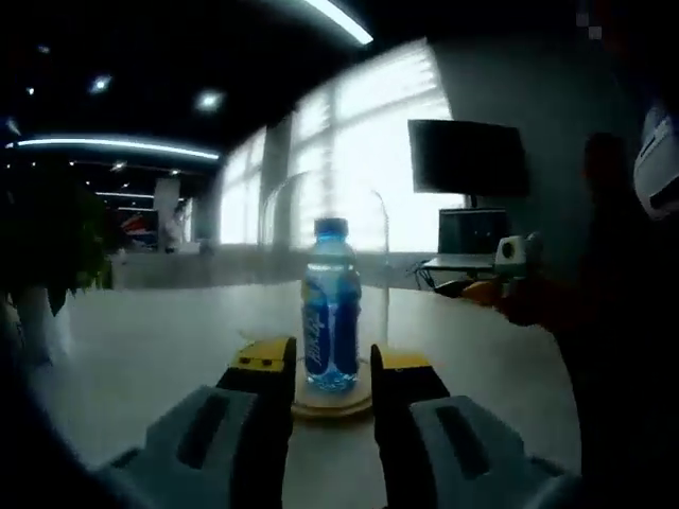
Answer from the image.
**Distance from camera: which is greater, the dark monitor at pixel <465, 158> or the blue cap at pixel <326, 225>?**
The farther one is the dark monitor.

